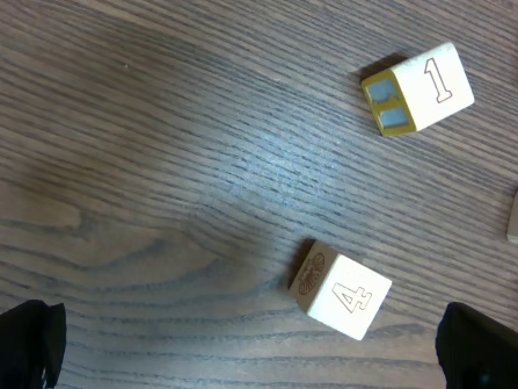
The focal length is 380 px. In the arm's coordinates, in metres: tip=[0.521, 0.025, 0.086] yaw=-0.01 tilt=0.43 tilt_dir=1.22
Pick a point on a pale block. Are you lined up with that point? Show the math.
Pale block: at (340, 289)
Where the gripper would land: (207, 251)
Offset right in the picture ~ 0.055 m
Offset up in the picture ~ -0.011 m
Picture right, in the arm's axes = (cos(yaw), sin(yaw)) = (cos(-0.01), sin(-0.01)) = (1.000, -0.010)
Picture up, in the arm's axes = (-sin(yaw), cos(yaw)) = (0.010, 1.000)
Move = offset right * picture right + offset up * picture up = 0.055 * (1.000, -0.010) + (-0.011) * (0.010, 1.000) = (0.055, -0.012) m
Goal = tip + move = (0.521, 0.025) + (0.055, -0.012) = (0.576, 0.013) m
Length of the move = sqrt(0.055**2 + (-0.012)**2) = 0.056 m
Lined up (within 0.02 m)? 0.056 >= 0.02, so no
